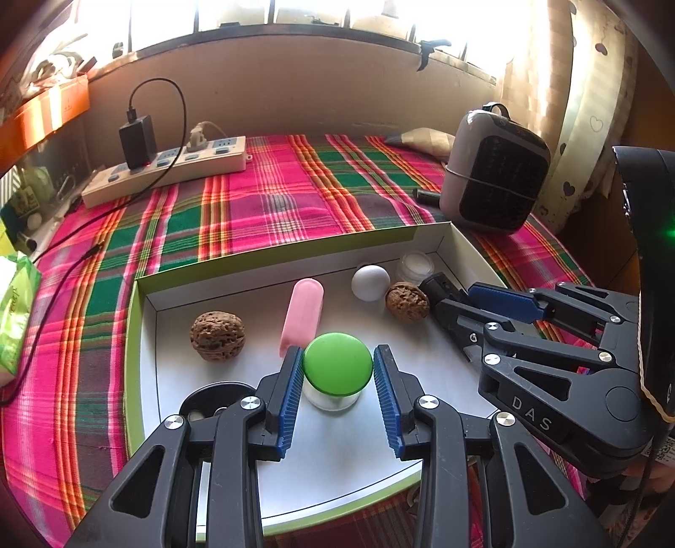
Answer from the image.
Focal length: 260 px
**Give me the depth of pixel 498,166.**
0.20 m

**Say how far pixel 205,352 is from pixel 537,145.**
0.33 m

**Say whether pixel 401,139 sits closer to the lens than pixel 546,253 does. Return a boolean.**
false

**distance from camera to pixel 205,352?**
0.12 m

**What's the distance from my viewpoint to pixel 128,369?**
0.09 m

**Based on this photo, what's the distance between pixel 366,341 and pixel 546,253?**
0.30 m

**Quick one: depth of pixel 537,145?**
0.17 m

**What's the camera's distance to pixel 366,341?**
0.16 m

